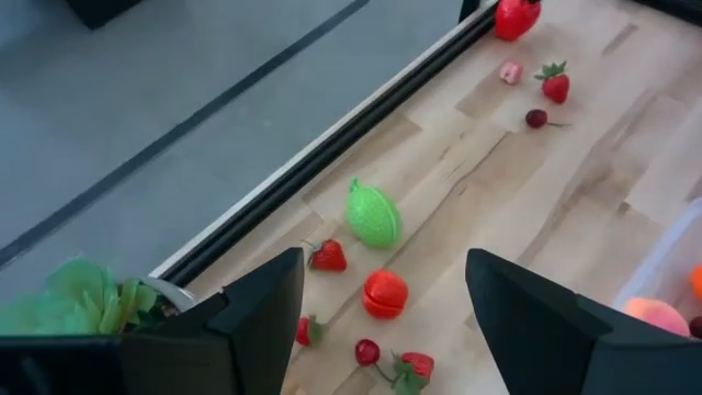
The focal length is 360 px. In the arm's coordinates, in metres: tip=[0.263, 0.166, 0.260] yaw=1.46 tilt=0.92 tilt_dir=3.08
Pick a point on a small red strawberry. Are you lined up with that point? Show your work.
Small red strawberry: at (327, 259)
Where the gripper would land, going straight down: (382, 372)
Gap right in the image ≈ -0.050 m
Gap up in the image ≈ 0.099 m
Image right, in the arm's axes = (cos(yaw), sin(yaw)) = (cos(1.46), sin(1.46)) = (0.111, 0.994)
Image up, in the arm's axes = (-sin(yaw), cos(yaw)) = (-0.994, 0.111)
Move = gap right · image right + gap up · image up = -0.050 · (0.111, 0.994) + 0.099 · (-0.994, 0.111) = (-0.104, -0.039) m
Target = tip + move = (0.263, 0.166) + (-0.104, -0.039) = (0.159, 0.127) m
Distance to move = √((-0.104)² + (-0.039)²) = 0.111 m
Lined up (within 0.02 m)? 0.111 ≥ 0.02, so no
